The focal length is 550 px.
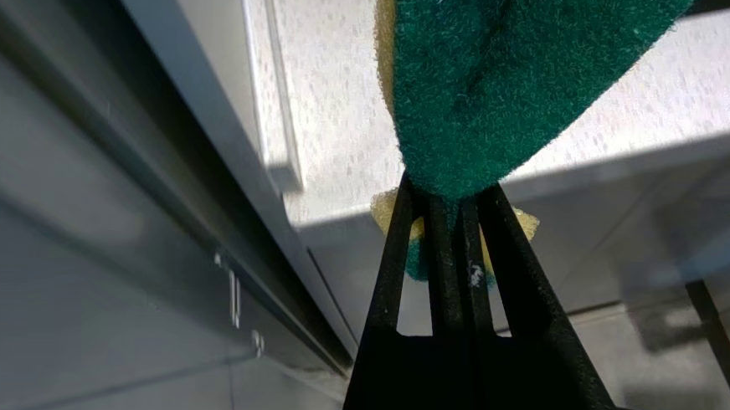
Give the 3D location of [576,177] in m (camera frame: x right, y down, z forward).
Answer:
(0.152, -0.020, 0.382)

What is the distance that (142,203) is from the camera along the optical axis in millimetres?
256

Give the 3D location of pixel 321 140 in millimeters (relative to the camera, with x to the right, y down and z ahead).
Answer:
(-29, -45, 379)

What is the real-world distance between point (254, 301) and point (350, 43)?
21.0 centimetres

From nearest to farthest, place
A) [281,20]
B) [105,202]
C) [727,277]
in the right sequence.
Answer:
[105,202], [281,20], [727,277]

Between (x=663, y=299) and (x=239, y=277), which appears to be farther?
(x=663, y=299)

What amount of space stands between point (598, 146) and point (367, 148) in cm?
15.4

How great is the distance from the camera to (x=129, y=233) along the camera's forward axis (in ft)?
0.777

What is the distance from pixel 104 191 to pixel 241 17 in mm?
182

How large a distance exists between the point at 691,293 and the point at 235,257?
104.6 cm

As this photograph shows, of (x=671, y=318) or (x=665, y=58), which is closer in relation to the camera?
(x=665, y=58)

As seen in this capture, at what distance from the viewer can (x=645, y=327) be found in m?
1.080

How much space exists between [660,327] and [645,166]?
85.0 centimetres

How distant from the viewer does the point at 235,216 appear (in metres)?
0.375

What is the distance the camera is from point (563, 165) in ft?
1.150

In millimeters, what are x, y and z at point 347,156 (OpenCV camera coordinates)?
(-11, -33, 375)

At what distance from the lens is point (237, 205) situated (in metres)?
0.379

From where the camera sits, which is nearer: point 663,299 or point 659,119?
point 659,119

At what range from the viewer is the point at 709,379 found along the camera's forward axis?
40.63 inches

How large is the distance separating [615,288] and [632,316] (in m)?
0.235

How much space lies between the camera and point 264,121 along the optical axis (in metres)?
0.340

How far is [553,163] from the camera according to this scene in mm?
350

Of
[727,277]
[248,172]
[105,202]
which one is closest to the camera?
[105,202]
